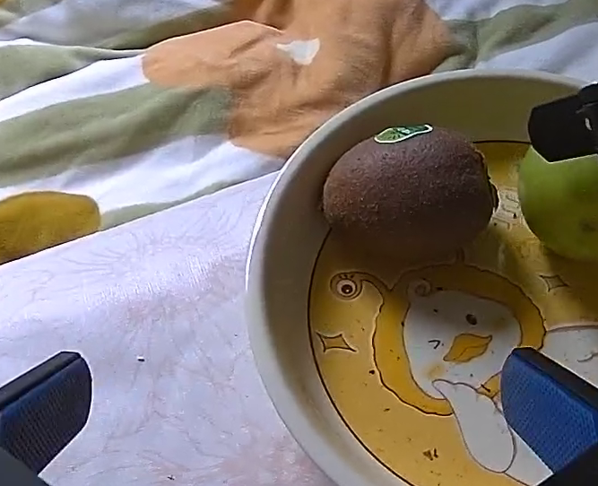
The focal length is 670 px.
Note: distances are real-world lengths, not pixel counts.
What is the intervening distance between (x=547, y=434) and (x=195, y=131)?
0.465 metres

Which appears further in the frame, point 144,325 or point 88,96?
point 88,96

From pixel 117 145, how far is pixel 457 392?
0.406 metres

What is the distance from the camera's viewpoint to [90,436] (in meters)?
0.223

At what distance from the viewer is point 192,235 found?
279mm

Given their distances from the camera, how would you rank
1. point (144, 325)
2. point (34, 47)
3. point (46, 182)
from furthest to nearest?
point (34, 47)
point (46, 182)
point (144, 325)

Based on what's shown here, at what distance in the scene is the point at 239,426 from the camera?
0.223 metres

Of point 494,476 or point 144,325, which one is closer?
point 494,476

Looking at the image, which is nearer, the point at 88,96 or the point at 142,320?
the point at 142,320

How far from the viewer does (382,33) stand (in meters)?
0.598

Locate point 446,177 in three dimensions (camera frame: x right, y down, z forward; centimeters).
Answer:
(5.1, -2.3, 22.8)

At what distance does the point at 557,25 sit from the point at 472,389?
504mm

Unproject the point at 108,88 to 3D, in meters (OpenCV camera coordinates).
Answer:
(-0.171, -0.137, 0.572)

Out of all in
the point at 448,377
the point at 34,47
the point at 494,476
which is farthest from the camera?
the point at 34,47

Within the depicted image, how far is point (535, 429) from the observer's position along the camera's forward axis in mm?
127

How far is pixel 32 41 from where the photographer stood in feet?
2.158

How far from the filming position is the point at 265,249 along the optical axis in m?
0.224

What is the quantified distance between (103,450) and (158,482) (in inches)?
0.92

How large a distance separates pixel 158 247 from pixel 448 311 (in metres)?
0.122

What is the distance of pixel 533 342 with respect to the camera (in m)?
0.227

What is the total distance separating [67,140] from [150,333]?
353 mm

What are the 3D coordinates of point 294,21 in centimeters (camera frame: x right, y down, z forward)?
(-0.4, -22.1, 64.6)

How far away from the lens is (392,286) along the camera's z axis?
245 millimetres
